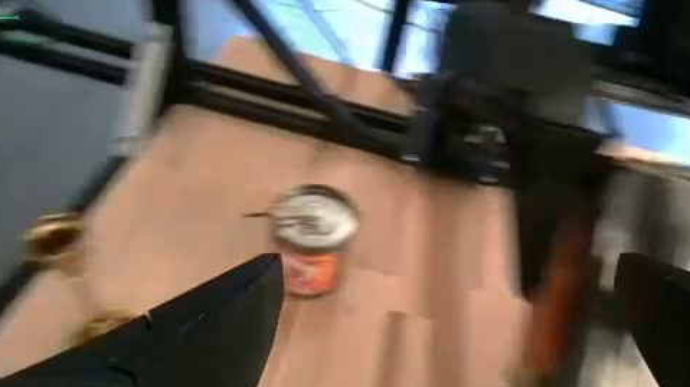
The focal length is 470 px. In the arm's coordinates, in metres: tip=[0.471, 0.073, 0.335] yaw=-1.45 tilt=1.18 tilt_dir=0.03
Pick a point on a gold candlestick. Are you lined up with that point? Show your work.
Gold candlestick: pixel (55, 245)
Spot straight below the gripper: below the picture
Offset right in the picture ~ -0.194 m
Offset up in the picture ~ 0.110 m
Picture right, in the arm's axes = (cos(yaw), sin(yaw)) = (cos(-1.45), sin(-1.45)) = (0.121, -0.993)
Picture up, in the arm's axes = (-sin(yaw), cos(yaw)) = (0.993, 0.121)
Move = offset right * picture right + offset up * picture up = -0.194 * (0.121, -0.993) + 0.110 * (0.993, 0.121) = (0.086, 0.206) m
Goal = tip + move = (0.471, 0.073) + (0.086, 0.206) = (0.557, 0.279) m
Distance to move = sqrt(0.086**2 + 0.206**2) = 0.223 m
Lined up (within 0.02 m)? 0.223 >= 0.02, so no
